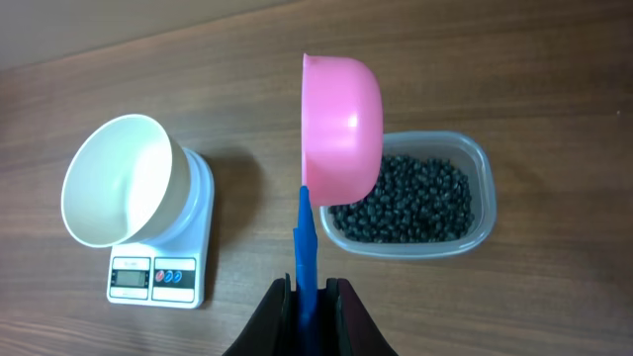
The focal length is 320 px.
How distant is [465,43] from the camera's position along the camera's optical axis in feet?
1.343

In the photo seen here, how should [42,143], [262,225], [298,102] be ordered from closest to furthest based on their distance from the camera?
[262,225] < [298,102] < [42,143]

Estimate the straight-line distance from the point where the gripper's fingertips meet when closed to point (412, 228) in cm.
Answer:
24.7

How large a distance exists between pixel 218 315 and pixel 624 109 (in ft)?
1.684

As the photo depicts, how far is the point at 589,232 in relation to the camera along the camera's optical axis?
1.021ft

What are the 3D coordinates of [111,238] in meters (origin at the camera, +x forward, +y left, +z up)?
(0.401, 0.254, -0.077)

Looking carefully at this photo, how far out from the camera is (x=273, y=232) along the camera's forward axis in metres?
0.411

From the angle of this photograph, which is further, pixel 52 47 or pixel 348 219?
pixel 52 47

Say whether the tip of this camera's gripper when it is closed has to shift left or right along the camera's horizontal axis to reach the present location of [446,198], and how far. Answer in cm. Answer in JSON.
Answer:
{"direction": "right", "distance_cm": 13.7}

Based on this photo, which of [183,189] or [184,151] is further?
[184,151]

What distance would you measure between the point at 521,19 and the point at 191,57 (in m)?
0.498

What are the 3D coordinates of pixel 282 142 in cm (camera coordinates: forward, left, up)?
(44.7, 4.3, 4.8)

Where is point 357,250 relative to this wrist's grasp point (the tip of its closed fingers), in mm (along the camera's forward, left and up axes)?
(209, -42, -35)

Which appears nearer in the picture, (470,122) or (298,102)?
(470,122)

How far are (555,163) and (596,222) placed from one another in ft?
0.224

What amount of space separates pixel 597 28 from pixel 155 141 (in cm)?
55.7

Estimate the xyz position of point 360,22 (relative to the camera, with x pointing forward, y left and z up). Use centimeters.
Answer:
(46.8, -7.0, 22.8)

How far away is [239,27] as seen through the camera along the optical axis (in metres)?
0.541

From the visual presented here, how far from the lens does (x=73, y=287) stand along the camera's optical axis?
0.484 metres

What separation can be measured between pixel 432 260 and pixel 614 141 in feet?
0.728

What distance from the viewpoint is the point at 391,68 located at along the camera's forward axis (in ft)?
1.413

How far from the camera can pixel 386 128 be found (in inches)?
16.06

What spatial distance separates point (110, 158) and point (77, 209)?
7.7cm

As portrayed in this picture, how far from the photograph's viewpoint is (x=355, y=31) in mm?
466

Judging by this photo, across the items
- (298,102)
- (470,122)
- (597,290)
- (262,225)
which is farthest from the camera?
(298,102)

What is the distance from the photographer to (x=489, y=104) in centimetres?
37.7

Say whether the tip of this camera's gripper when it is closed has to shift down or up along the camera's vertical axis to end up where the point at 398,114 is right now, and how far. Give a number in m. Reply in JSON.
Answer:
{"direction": "up", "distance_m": 0.115}
